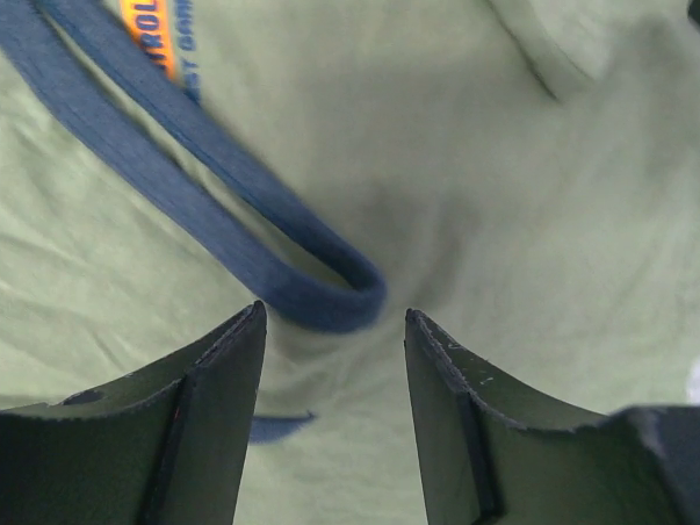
Seen from the camera, of the spot at column 417, row 0 and the spot at column 589, row 211 the further one is the spot at column 589, row 211.
The estimated distance from the spot at column 448, row 229 to the spot at column 466, row 352 is nine centimetres.
Measured in 3D, the distance from the spot at column 79, row 354 to the spot at column 272, row 182 is ten centimetres.
A string stretched from the spot at column 589, row 211 to the spot at column 417, row 0 would measure eleven centimetres.
The photo places the spot at column 448, row 229 at a depth of eighteen centimetres.
